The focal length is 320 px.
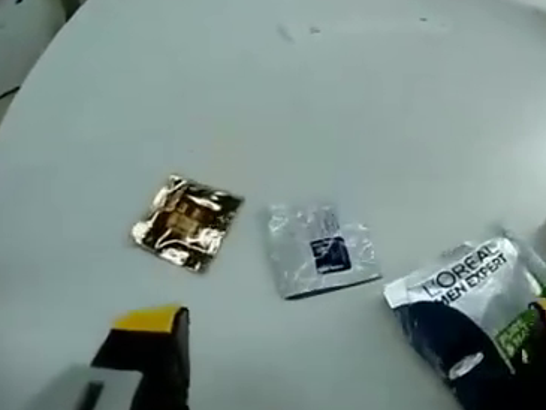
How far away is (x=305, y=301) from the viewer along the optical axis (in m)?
0.18

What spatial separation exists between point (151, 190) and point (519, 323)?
27.4 centimetres

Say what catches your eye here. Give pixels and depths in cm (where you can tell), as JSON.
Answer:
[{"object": "round white tabletop", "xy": [370, 77], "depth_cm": 30.4}, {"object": "gold sachet", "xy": [187, 222], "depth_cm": 21.7}, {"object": "black-and-green packet", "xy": [482, 334], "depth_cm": 14.4}, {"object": "clear sachet", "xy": [317, 250]}]

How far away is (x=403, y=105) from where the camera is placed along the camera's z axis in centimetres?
27.4

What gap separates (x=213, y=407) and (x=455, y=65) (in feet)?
1.40

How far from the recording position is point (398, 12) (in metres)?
0.42

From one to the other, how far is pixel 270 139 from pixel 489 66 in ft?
1.06

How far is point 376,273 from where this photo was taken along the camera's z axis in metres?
0.18

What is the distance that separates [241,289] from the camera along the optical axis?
0.19m

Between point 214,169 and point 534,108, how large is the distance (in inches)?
14.26

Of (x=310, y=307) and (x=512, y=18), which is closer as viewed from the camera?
(x=310, y=307)

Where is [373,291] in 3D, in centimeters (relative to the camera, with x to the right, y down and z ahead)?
(5.7, 5.3, 17.8)

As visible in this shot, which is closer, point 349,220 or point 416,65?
point 349,220

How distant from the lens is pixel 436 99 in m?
0.28

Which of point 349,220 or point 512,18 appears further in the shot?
point 512,18

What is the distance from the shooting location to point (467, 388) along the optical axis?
0.426 ft

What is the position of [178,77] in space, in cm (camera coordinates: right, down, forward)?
(-11.4, -13.7, 32.7)

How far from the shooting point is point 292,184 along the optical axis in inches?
9.01
